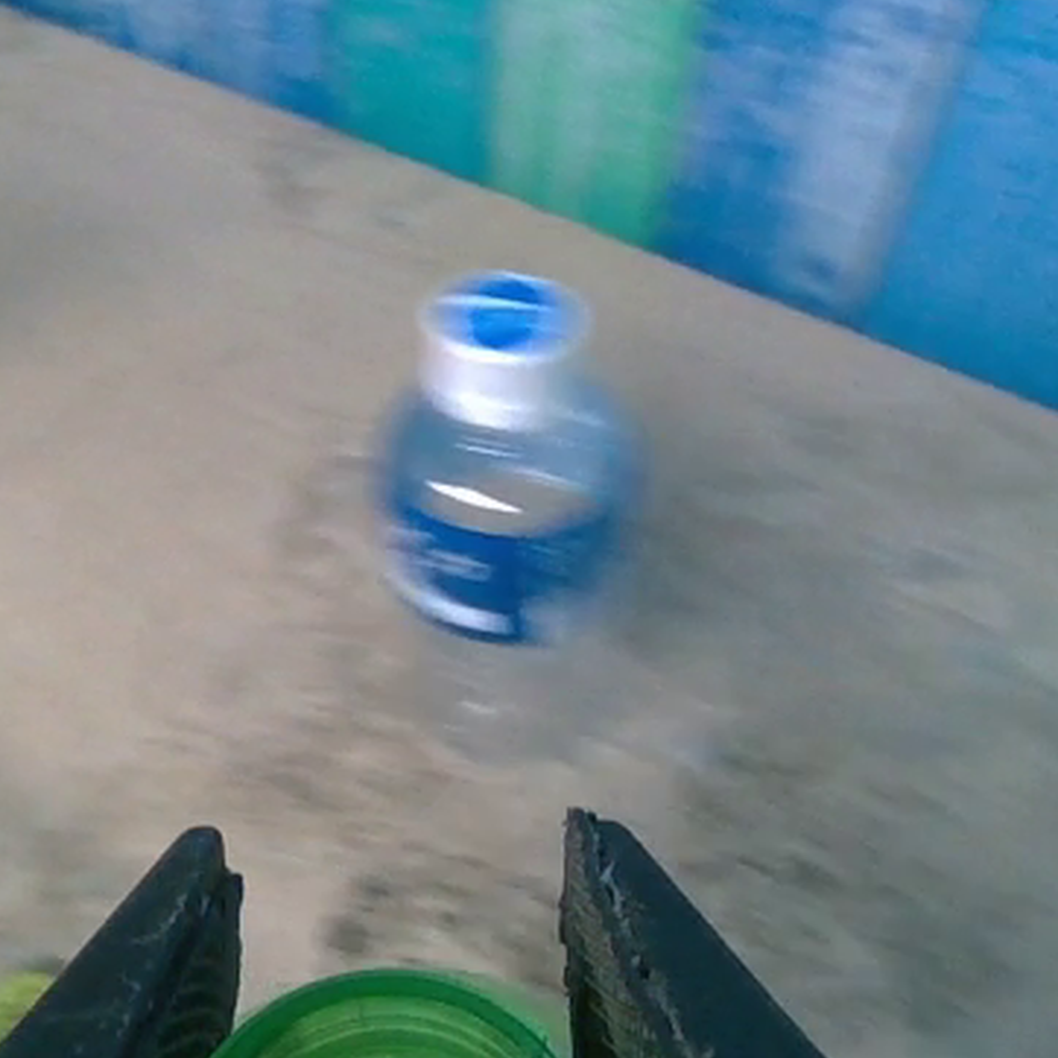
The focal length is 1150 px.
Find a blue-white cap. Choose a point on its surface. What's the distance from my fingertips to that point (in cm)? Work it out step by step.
Where the fingertips would meet: at (404, 886), depth ≈ 9.6 cm
Blue-white cap: at (507, 334), depth ≈ 24.9 cm
Ahead = object depth - fingertip depth = 24.9 - 9.6 = 15.3 cm
Right of the fingertips ≈ 2.5 cm
Down from the fingertips ≈ -6.8 cm
Straight-line distance = √(ahead² + right² + down²) = √(15.3² + 2.5² + (-6.8)²) = 16.9 cm
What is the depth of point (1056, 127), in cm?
39.7
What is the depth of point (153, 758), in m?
0.362
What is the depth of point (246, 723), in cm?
36.9
